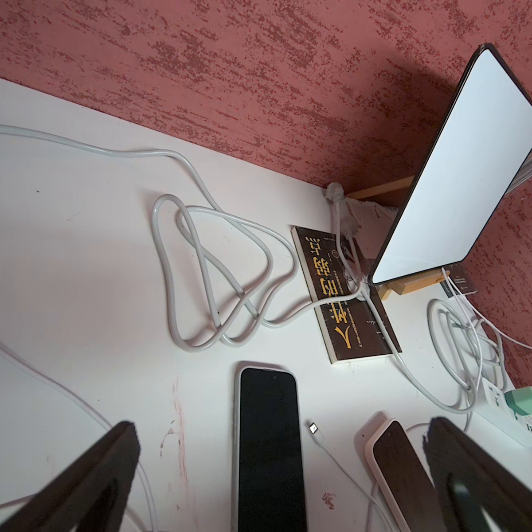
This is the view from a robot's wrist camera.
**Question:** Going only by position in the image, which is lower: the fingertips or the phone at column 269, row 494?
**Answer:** The phone at column 269, row 494.

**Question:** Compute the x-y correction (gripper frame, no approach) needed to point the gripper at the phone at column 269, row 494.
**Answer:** Left 0.5 inches / down 8.2 inches.

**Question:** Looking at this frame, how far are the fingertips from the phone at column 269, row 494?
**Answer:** 8.9 inches.

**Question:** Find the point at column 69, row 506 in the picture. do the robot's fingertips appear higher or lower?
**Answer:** Higher.

